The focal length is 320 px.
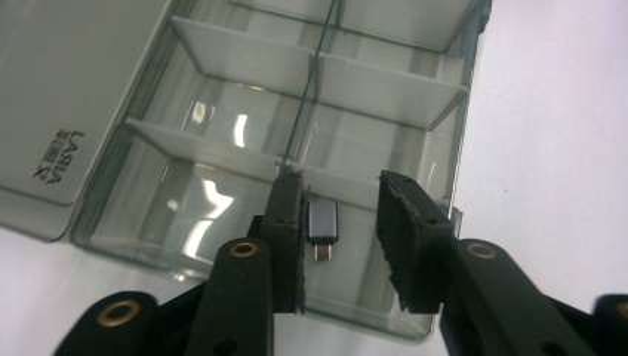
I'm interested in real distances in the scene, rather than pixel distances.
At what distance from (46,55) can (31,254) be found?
0.339ft

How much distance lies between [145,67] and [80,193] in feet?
0.202

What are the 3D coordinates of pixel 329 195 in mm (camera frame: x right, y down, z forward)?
(7, 8, 151)

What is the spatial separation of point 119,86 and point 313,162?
10.3 centimetres

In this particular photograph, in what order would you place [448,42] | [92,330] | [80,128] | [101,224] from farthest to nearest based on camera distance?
[448,42] > [80,128] > [101,224] > [92,330]

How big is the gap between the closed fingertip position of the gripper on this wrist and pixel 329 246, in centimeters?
4.5

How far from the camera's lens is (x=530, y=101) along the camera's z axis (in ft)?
0.584

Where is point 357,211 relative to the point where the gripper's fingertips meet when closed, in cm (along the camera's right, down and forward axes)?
(1.2, 0.9, 4.4)

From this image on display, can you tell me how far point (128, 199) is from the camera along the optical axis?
0.152m

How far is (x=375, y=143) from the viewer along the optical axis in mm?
167

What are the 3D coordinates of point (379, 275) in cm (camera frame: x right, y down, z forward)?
(3.1, 4.6, 15.2)

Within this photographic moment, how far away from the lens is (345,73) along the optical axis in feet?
0.462

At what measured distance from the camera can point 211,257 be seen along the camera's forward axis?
0.502 feet

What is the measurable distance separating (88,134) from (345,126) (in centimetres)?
12.4

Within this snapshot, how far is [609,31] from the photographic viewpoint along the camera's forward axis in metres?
0.190

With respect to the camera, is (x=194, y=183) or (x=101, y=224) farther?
(x=194, y=183)

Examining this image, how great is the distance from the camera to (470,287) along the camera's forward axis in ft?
0.197

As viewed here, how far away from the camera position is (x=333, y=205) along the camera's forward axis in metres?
0.155

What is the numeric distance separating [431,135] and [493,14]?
0.300ft

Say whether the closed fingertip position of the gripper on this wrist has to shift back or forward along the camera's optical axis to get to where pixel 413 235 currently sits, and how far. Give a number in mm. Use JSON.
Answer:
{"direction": "back", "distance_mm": 40}

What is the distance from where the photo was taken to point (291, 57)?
5.55 inches

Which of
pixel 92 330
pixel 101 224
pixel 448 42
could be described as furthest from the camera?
pixel 448 42

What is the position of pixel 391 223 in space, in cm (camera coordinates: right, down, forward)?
(2.2, 1.3, 9.0)

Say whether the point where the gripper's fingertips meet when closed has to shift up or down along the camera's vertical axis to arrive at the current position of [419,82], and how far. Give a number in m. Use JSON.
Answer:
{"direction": "up", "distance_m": 0.047}

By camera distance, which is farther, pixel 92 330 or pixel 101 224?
pixel 101 224

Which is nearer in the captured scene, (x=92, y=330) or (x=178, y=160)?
(x=92, y=330)

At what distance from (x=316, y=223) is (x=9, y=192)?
0.140 m
